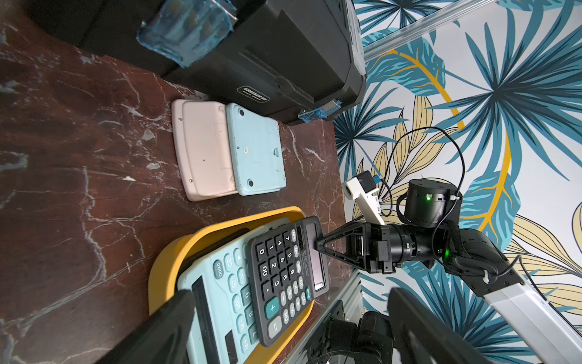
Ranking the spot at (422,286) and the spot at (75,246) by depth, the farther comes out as the spot at (422,286).
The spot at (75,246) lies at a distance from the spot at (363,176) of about 13.7 inches.
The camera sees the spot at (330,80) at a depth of 11.5 inches.
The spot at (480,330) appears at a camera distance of 22.8 inches.
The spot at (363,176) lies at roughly 13.3 inches from the camera.
